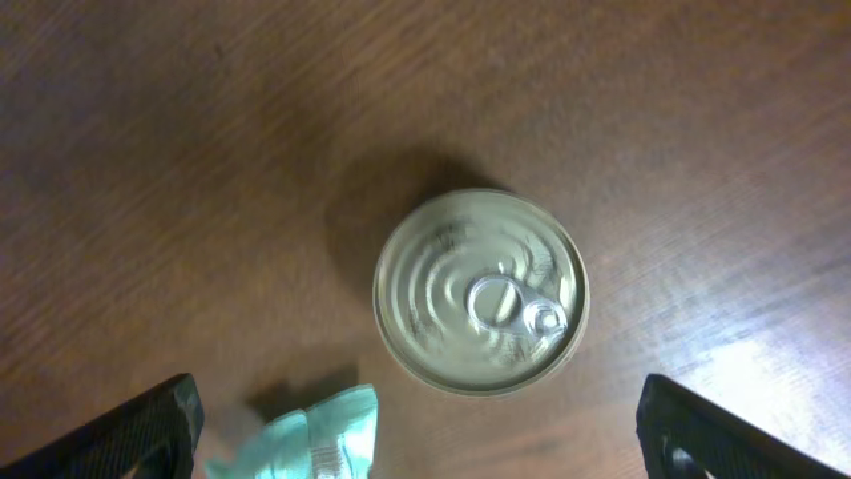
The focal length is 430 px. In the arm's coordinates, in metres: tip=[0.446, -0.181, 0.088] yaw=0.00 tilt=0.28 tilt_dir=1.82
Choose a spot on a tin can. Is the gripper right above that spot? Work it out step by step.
Tin can: pixel (480, 288)
Where the gripper would land: (434, 308)
Offset right in the image ≈ 0.016 m
Offset up in the image ≈ 0.008 m
Image right, in the arm's axes = (cos(yaw), sin(yaw)) = (cos(0.00), sin(0.00)) = (1.000, 0.000)
Image up, in the arm's axes = (-sin(yaw), cos(yaw)) = (0.000, 1.000)
Move = offset right × image right + offset up × image up = 0.016 × (1.000, 0.000) + 0.008 × (0.000, 1.000) = (0.016, 0.008) m
Target = tip + move = (0.446, -0.181) + (0.016, 0.008) = (0.462, -0.173) m
Distance to move = √(0.016² + 0.008²) = 0.018 m
Lined up (within 0.02 m)? 0.018 < 0.02, so yes
